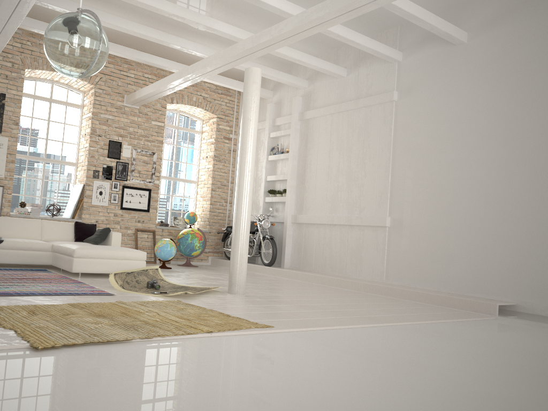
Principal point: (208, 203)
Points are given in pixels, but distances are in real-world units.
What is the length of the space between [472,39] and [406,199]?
8.82 feet

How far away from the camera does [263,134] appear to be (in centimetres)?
1149

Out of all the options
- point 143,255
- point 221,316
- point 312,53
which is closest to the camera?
point 221,316

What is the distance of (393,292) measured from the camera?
24.6ft

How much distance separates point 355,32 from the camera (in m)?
7.79

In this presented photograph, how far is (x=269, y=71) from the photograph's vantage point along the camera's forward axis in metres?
9.79

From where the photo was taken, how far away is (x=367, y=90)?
9.01 metres

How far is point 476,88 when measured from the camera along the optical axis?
7.32 meters

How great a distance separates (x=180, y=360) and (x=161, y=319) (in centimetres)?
118

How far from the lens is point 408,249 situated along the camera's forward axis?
799cm

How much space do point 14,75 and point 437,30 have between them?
7.55m

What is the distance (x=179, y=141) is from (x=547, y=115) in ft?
25.6

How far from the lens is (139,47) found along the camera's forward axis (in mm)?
10658

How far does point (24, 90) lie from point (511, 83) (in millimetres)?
8897

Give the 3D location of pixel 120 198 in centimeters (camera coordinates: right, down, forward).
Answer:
(-195, -11, 1054)

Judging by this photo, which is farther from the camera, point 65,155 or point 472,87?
point 65,155

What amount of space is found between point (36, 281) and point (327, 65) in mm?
6563

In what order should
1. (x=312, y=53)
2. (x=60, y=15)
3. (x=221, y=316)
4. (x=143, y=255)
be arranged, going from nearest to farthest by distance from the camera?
(x=60, y=15)
(x=221, y=316)
(x=143, y=255)
(x=312, y=53)

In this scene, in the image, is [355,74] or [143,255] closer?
[143,255]

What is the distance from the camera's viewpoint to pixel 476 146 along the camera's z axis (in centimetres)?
722

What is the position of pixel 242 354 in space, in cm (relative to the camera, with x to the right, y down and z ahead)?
(23, 104, 328)

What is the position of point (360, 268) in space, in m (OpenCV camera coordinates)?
(2.79, 1.20, 8.74)

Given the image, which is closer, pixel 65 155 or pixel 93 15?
pixel 93 15
